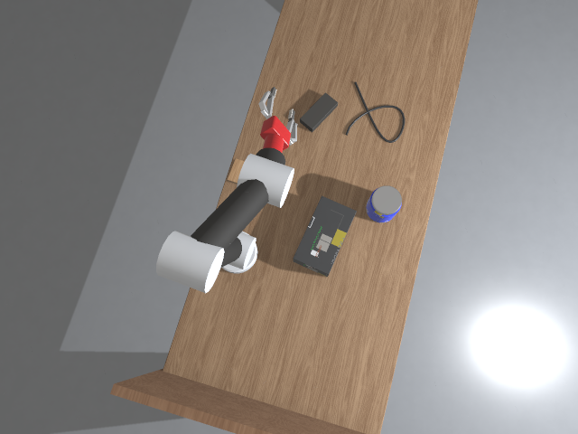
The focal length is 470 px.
- What's the distance from my viewpoint to point (349, 129)?
A: 207 cm
B: 140 cm
C: 307 cm
D: 94 cm
- B
- What's the distance from my viewpoint to the box at (324, 236)?
A: 435 cm
B: 68 cm
C: 127 cm
D: 235 cm
- C
- What's the distance from my viewpoint to the block at (235, 171)?
A: 136 cm
B: 80 cm
- A
- What's the distance from my viewpoint to point (180, 239)?
A: 86 cm
B: 182 cm
- A
- What's the distance from my viewpoint to point (457, 55)?
A: 233 cm
B: 372 cm
C: 596 cm
D: 145 cm
- D
- What's the distance from my viewpoint to point (128, 360)?
A: 447 cm
B: 206 cm
- B
- So how far away from us is point (139, 268) in this picture?
A: 432 cm
B: 214 cm
- B
